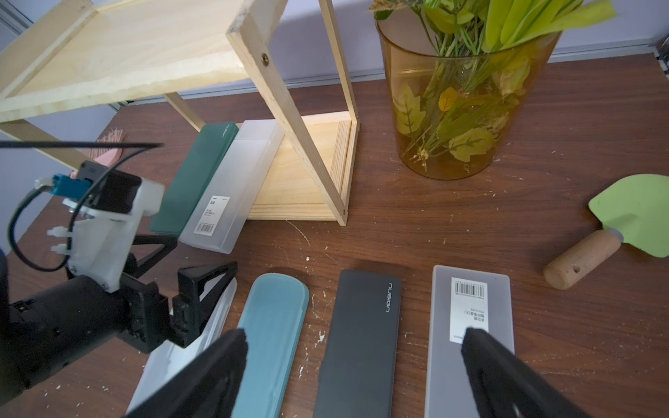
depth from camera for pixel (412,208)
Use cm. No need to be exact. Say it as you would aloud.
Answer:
thirty-one centimetres
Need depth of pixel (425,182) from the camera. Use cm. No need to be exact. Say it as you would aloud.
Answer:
thirty-three centimetres
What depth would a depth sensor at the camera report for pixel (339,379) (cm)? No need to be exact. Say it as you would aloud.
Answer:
twenty-three centimetres
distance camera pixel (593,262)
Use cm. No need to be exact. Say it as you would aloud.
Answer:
twenty-two centimetres
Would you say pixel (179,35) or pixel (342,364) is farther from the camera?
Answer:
pixel (342,364)
